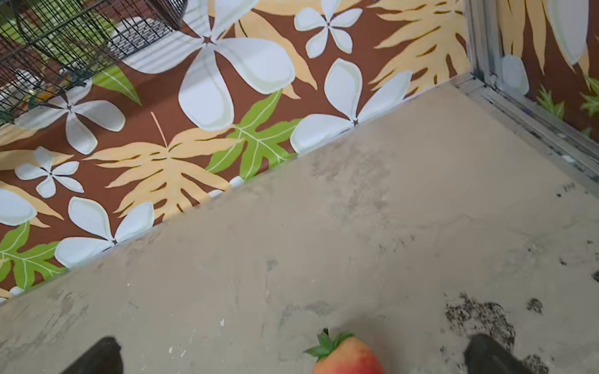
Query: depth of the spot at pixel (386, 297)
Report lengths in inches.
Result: Close to 14.3 in.
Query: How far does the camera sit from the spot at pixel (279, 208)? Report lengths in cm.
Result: I'd estimate 51.7 cm.
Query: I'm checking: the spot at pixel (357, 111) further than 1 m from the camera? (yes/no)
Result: No
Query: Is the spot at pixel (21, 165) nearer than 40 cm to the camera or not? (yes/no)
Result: No
